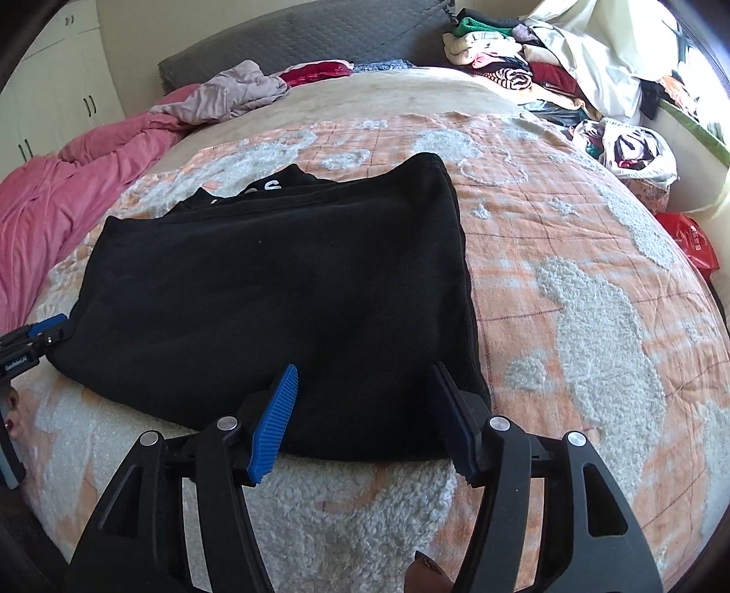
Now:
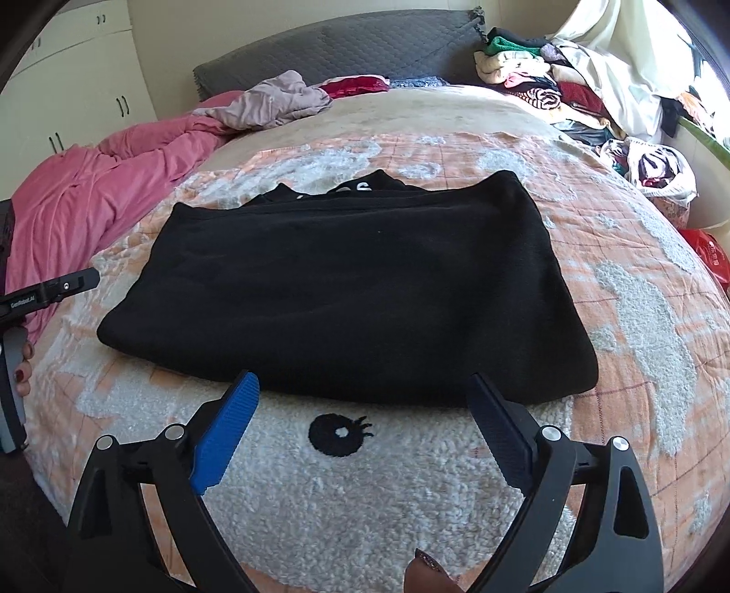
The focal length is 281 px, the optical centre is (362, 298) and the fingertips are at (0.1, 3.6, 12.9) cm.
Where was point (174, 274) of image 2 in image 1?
[96, 296]
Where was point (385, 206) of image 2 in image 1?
[287, 206]
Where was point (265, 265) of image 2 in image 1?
[160, 285]
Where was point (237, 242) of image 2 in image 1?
[145, 258]
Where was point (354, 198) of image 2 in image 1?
[257, 200]
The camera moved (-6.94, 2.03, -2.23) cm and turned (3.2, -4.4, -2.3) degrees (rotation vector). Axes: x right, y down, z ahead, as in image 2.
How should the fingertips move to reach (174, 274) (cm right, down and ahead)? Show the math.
Same point in image 1: (96, 296)
Lens distortion: too large to triangulate
Depth ~ 22.9 cm
Right of the camera ~ -18.5 cm
Down from the camera ~ -2.4 cm
From the fingertips = (right, down, depth) - fingertips = (-18.5, -2.4, 22.9) - (0.1, 3.6, 12.9) = (-18.6, -6.0, 10.0) cm
Between the fingers? no
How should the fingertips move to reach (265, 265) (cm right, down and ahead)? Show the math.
Same point in image 1: (160, 285)
Lens distortion: too large to triangulate
Depth ~ 21.8 cm
Right of the camera ~ -7.9 cm
Down from the camera ~ -2.7 cm
From the fingertips = (right, down, depth) - fingertips = (-7.9, -2.7, 21.8) - (0.1, 3.6, 12.9) = (-8.0, -6.3, 8.9) cm
Between the fingers? no
